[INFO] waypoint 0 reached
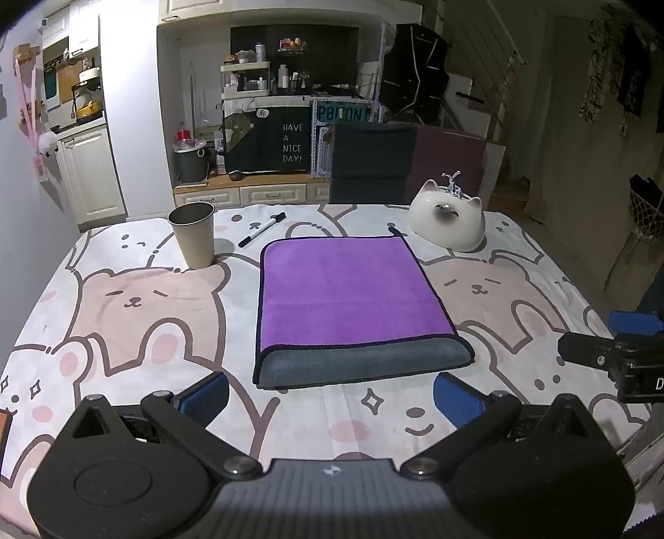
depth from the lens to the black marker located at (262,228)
623 mm.
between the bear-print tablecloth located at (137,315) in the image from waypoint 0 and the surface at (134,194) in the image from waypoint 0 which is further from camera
The surface at (134,194) in the image from waypoint 0.
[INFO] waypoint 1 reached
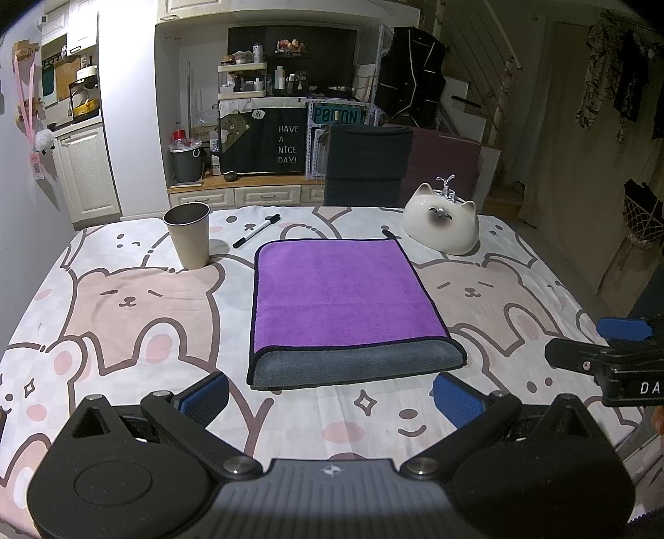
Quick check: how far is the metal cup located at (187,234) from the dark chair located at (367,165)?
1005 mm.
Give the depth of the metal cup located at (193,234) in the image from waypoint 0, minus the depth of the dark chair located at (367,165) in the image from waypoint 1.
-783 mm.
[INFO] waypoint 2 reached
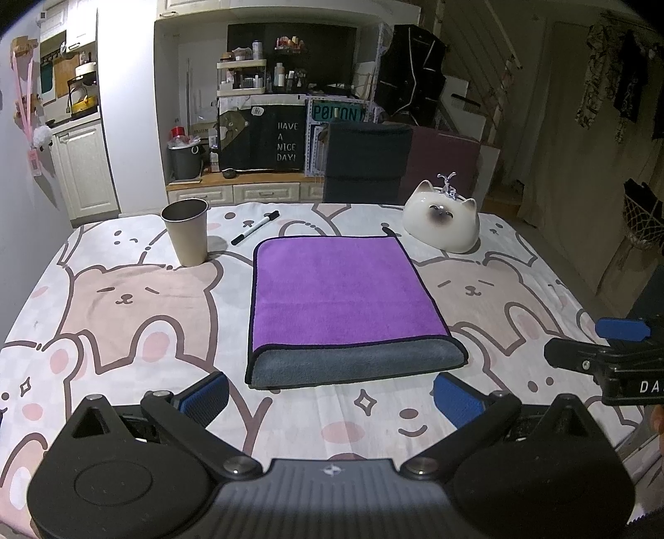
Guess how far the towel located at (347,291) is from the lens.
498 mm.
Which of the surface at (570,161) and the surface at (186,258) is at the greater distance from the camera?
The surface at (570,161).
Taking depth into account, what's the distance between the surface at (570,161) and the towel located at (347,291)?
2859 mm.
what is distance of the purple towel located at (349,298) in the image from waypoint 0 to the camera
487 mm.
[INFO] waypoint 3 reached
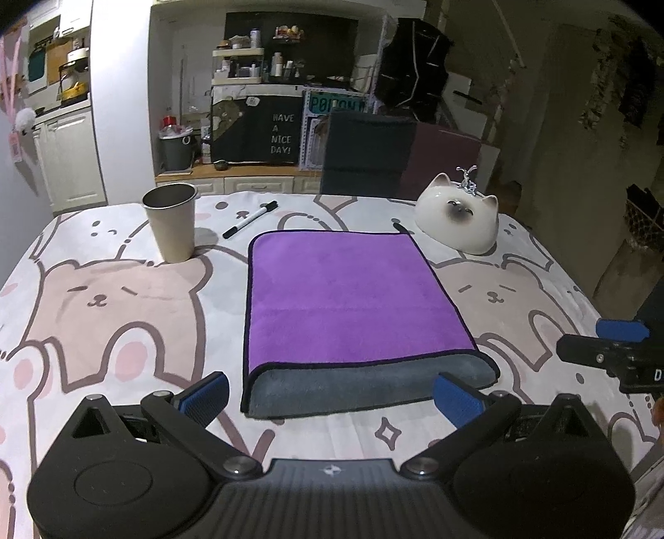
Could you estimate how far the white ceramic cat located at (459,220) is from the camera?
522 mm.
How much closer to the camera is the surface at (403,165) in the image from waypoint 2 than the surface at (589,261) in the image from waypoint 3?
614 mm.
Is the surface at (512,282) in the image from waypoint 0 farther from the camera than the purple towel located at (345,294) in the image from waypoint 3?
Yes.
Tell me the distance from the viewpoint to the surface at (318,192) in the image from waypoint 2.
2157 mm.
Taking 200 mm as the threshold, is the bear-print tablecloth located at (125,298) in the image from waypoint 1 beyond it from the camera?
Yes.
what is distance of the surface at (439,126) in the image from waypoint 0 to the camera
1875 mm.
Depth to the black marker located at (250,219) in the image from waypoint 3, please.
525 mm.
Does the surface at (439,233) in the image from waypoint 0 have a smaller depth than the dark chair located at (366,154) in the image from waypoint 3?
Yes.
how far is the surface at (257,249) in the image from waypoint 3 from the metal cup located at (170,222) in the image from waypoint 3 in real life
143 mm.
